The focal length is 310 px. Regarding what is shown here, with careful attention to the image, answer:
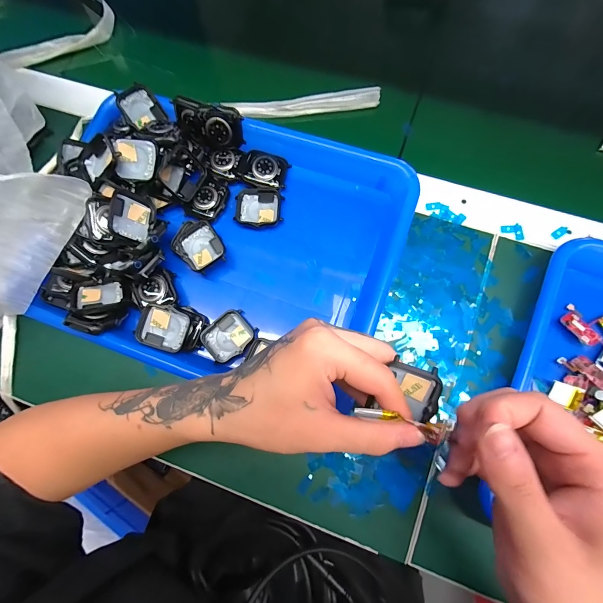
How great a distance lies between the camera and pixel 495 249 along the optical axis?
303 mm

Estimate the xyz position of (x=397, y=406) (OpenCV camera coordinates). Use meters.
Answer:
(0.054, 0.060, 0.174)

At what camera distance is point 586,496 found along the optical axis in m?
0.140

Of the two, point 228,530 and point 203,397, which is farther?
point 228,530

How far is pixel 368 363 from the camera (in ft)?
0.548

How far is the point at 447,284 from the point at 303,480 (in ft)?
0.724

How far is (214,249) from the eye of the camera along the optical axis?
29.1 centimetres

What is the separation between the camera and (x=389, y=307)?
11.55 inches

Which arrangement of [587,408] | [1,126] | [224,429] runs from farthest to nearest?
[1,126]
[587,408]
[224,429]

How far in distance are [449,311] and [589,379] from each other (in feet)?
0.383

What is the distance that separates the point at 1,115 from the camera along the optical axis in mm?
278

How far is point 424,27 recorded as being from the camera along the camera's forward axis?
0.872 meters

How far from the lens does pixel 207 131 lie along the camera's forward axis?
29.9 centimetres

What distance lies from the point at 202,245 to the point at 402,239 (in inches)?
7.29

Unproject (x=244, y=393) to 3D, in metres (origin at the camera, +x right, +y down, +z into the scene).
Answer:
(-0.033, 0.053, 0.173)

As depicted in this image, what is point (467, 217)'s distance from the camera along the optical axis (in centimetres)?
31.0

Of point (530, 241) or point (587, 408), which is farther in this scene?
point (530, 241)

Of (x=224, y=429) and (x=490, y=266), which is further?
(x=490, y=266)

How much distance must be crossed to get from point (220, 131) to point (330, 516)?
361 mm

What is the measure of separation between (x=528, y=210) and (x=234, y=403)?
327 mm

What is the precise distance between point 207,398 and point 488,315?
255 mm

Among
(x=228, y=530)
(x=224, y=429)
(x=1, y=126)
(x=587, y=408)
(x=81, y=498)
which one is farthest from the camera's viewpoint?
(x=81, y=498)

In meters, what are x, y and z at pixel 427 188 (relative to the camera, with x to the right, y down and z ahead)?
(0.123, -0.110, 0.317)
